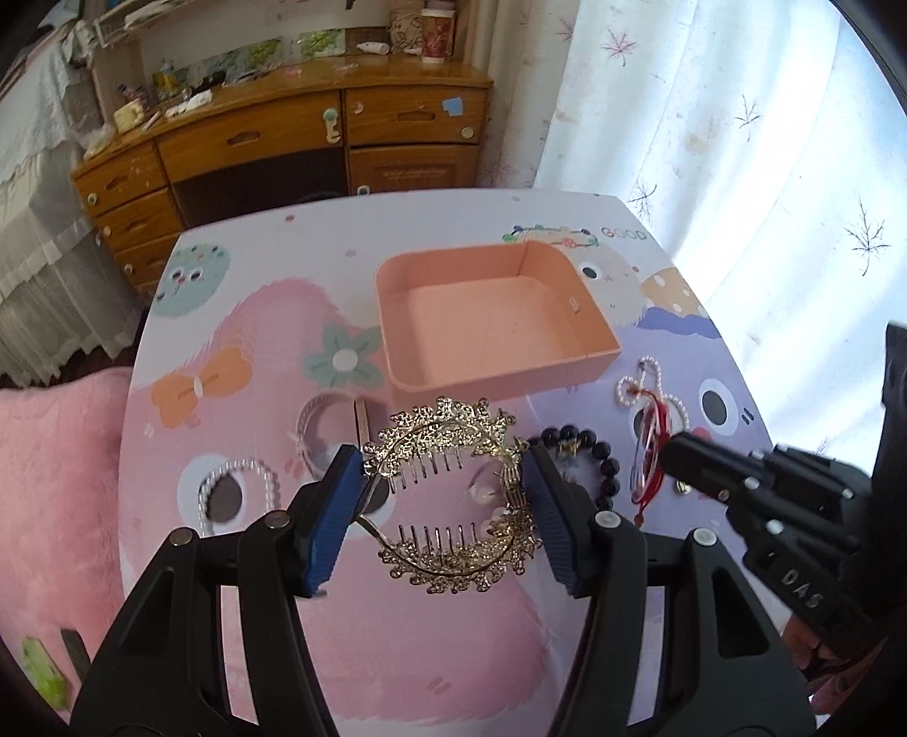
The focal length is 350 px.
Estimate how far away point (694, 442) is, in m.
0.14
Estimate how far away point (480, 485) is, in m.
0.23
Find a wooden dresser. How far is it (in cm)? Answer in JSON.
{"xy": [404, 123], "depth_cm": 69.2}
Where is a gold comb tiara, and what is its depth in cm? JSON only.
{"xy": [426, 433], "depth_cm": 13.0}
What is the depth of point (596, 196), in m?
0.47
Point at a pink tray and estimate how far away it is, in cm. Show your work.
Location: (502, 321)
Opposite edges: (382, 334), (599, 310)
Size in the image = √((599 - 382)² + (334 - 310)²) = 218 px
Real size ≈ 18.6 cm
Depth = focal length · real size / size in the image = 350 · 18.6 / 218 = 29.9 cm
